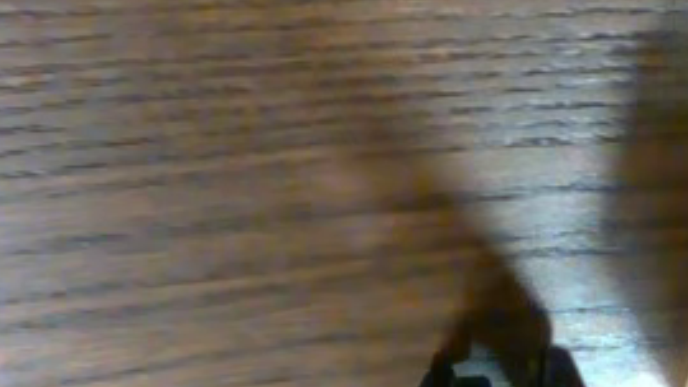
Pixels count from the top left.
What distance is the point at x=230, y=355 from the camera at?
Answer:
9.3 centimeters
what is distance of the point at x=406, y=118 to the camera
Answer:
7.8 centimeters
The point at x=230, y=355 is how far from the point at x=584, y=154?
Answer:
4.3 centimeters
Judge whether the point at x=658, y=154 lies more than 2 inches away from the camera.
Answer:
Yep
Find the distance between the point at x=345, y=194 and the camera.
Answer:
8.3 centimeters
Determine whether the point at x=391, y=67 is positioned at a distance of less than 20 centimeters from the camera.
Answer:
Yep
